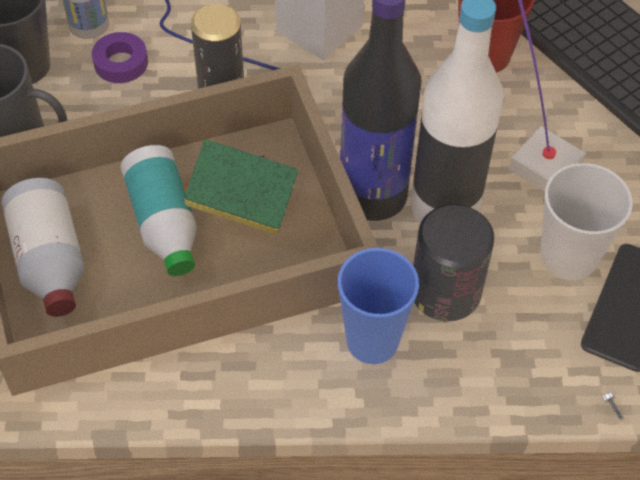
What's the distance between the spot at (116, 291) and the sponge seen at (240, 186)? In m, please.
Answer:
0.17 metres
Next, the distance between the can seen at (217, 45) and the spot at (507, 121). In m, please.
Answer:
0.35 metres
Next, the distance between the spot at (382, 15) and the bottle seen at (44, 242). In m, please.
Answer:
0.41 metres
